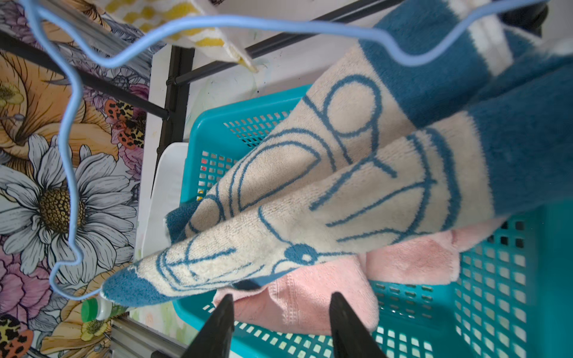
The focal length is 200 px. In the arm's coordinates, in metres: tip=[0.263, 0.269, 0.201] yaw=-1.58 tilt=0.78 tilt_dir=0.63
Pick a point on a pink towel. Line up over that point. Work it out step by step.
Pink towel: at (310, 297)
Where the gripper would land: (341, 260)
Error right in the image: about -0.047 m
Error up in the image: about -0.049 m
Image right, in the arm's axes = (cos(yaw), sin(yaw)) = (cos(-1.58), sin(-1.58)) = (-0.009, -1.000)
Image up, in the arm's axes = (-sin(yaw), cos(yaw)) = (1.000, -0.009)
Move = error right * image right + error up * image up = -0.047 * (-0.009, -1.000) + (-0.049) * (1.000, -0.009) = (-0.049, 0.047) m
New position = tip + move = (0.263, 0.269) + (-0.049, 0.047) = (0.214, 0.316) m
Length of the move = sqrt((-0.049)^2 + 0.047^2) = 0.068 m
Lined up before moving (within 0.02 m)? 0.068 >= 0.02, so no
